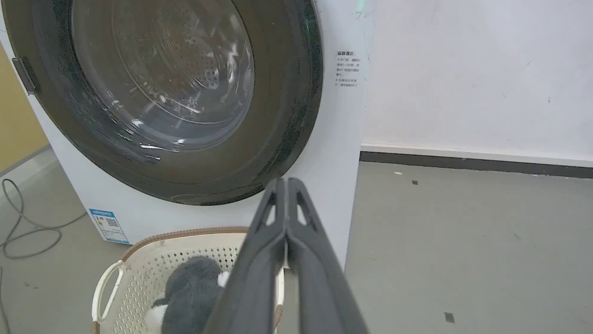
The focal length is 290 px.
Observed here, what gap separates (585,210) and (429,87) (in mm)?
561

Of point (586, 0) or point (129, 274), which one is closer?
point (129, 274)

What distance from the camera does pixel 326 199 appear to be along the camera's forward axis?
1.705ft

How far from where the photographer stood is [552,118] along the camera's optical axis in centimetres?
87.4

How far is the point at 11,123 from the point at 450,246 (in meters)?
1.427

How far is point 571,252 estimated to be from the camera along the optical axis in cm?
71.3

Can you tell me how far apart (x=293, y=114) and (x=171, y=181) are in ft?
0.874

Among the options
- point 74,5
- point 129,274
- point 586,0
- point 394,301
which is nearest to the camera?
point 74,5

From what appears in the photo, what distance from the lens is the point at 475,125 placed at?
36.03 inches

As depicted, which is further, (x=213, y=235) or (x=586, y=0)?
(x=586, y=0)

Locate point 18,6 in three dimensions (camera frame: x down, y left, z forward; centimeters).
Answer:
(-23.3, 40.2, 38.3)

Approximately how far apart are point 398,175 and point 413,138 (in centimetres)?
12.9

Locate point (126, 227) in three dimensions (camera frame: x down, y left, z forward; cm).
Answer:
(14.5, 40.7, 66.9)

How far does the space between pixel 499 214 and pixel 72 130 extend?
1.045 m

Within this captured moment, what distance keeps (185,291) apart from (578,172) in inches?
47.73

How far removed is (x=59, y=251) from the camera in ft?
2.408

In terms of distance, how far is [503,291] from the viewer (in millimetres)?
634

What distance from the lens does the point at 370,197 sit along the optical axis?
0.900 m

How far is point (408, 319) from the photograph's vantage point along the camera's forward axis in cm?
58.7

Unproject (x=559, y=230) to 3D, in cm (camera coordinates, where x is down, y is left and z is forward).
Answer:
(16.7, -69.3, 77.3)

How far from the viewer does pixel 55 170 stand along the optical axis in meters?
1.060

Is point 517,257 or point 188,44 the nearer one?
point 188,44

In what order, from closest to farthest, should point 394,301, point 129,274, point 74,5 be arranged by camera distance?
1. point 74,5
2. point 129,274
3. point 394,301
